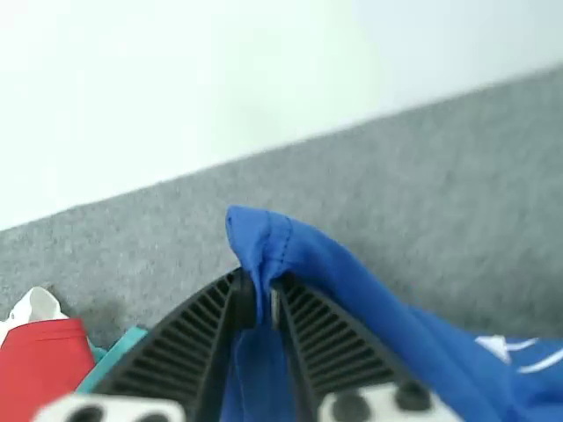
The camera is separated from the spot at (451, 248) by 43.4 centimeters.
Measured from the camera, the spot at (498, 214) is 45.8 centimeters away.
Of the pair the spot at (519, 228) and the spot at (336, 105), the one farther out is the spot at (336, 105).
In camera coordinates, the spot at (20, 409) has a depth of 29.8 centimeters.
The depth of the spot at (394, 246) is 44.0 centimeters.
